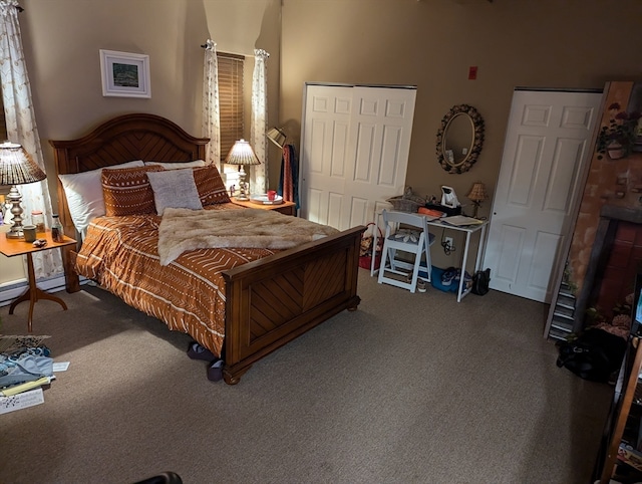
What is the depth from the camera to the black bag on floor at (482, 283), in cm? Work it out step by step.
Opposite edges: (481, 270), (480, 296)
True span parallel to the image plane ≈ 25.0 cm
Apparent span = √((481 - 480)² + (296 - 270)²) = 26 px
Focal length ≈ 440 px
Distance from the camera = focal length × true span / apparent span = 440 × 25.0 / 26 = 423.1 cm
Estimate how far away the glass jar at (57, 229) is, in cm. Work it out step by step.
Opposite edges: (56, 213), (57, 242)
True span parallel to the image plane ≈ 21.1 cm
Apparent span = √((57 - 56)² + (242 - 213)²) = 29 px
Distance from the camera = focal length × true span / apparent span = 440 × 21.1 / 29 = 320.1 cm
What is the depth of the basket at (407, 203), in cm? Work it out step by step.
Opposite edges: (387, 199), (423, 204)
True span parallel to the image plane ≈ 37.1 cm
Apparent span = √((423 - 387)² + (204 - 199)²) = 36 px
Distance from the camera = focal length × true span / apparent span = 440 × 37.1 / 36 = 453.4 cm
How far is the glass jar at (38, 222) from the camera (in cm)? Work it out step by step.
Opposite edges: (37, 210), (38, 232)
True span parallel to the image plane ≈ 16.9 cm
Apparent span = √((38 - 37)² + (232 - 210)²) = 22 px
Distance from the camera = focal length × true span / apparent span = 440 × 16.9 / 22 = 338.0 cm
